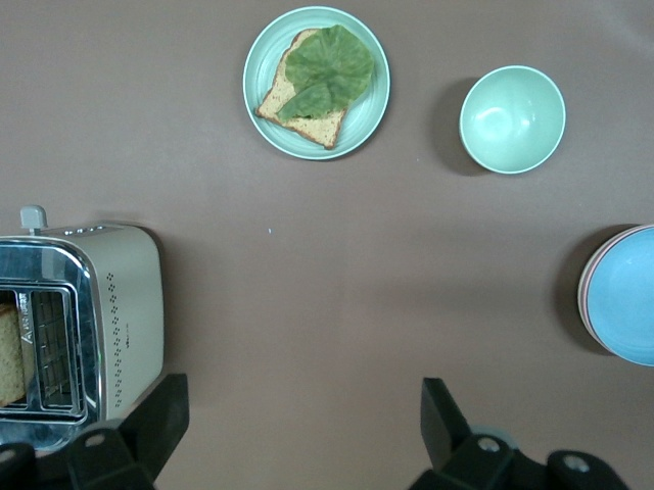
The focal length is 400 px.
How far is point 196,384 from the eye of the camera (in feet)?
2.04

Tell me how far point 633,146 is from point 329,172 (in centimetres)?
43.1

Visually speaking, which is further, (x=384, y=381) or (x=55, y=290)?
(x=384, y=381)

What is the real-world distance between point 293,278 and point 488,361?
32.5 cm

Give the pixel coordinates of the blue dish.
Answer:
(626, 296)

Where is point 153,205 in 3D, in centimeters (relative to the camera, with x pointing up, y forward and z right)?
(6.5, 58.2, -26.0)

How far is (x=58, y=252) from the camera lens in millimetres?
419

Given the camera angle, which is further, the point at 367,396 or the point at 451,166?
the point at 367,396

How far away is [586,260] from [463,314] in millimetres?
195

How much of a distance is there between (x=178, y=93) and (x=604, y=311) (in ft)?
2.24

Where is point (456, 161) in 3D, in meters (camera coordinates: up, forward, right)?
(0.125, 0.563, 0.180)

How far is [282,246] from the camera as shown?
58.6cm

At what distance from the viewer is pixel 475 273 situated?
23.05 inches

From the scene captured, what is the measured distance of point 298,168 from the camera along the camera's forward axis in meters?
0.57

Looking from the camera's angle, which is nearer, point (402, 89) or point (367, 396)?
point (402, 89)

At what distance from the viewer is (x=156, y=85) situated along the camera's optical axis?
21.91 inches

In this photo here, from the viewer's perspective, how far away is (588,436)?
61.7 centimetres

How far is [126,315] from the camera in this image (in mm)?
486
